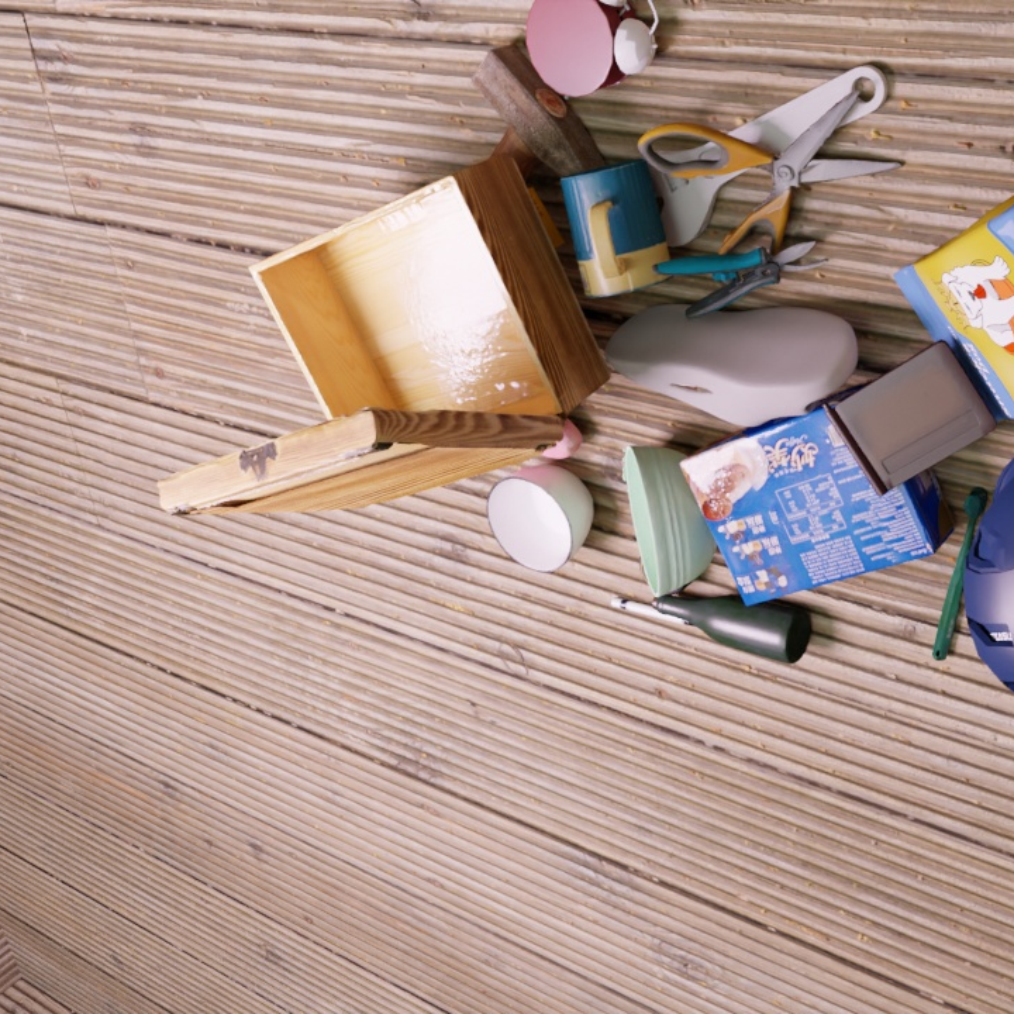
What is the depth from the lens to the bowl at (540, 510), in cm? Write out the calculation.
Opposite edges: (542, 463), (542, 572)
Actual size parallel to the image plane ≈ 11.7 cm
Size in pixels = 572 - 463 = 109 px
Focal length ≈ 1290 px
Distance from the camera = focal length * actual size / size in pixels = 1290 * 11.7 / 109 = 138.5 cm
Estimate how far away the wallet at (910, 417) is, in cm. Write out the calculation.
Opposite edges: (852, 452), (972, 382)
Actual size parallel to the image plane ≈ 11.5 cm
Size in pixels = sqrt((972 - 852)^2 + (452 - 382)^2) = 139 px
Distance from the camera = focal length * actual size / size in pixels = 1290 * 11.5 / 139 = 106.7 cm
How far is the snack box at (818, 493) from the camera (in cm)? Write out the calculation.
Opposite edges: (718, 550), (933, 475)
Actual size parallel to the image plane ≈ 20.7 cm
Size in pixels = sqrt((933 - 718)^2 + (550 - 475)^2) = 228 px
Distance from the camera = focal length * actual size / size in pixels = 1290 * 20.7 / 228 = 117.1 cm
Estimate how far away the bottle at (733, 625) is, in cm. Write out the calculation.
Opposite edges: (655, 599), (810, 638)
Actual size parallel to the image plane ≈ 16.4 cm
Size in pixels = sqrt((810 - 655)^2 + (638 - 599)^2) = 160 px
Distance from the camera = focal length * actual size / size in pixels = 1290 * 16.4 / 160 = 132.2 cm
